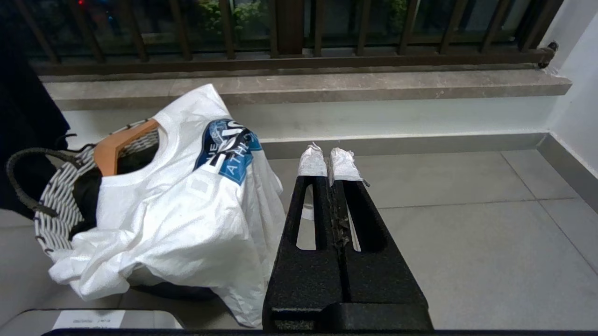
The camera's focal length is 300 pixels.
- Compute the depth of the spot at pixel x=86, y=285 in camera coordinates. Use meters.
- Approximately 0.406 metres
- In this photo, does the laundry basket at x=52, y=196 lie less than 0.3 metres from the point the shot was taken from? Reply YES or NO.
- NO
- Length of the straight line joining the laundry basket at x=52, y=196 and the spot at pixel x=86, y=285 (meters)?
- Approximately 0.229 metres
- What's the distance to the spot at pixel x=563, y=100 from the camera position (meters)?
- Approximately 0.909 metres
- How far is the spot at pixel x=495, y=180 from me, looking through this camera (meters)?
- Approximately 0.936 metres
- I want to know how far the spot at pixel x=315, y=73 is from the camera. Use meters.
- Approximately 0.899 metres
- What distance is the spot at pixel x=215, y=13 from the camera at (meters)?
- Approximately 0.827 metres
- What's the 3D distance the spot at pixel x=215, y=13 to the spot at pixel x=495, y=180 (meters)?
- Approximately 0.965 metres
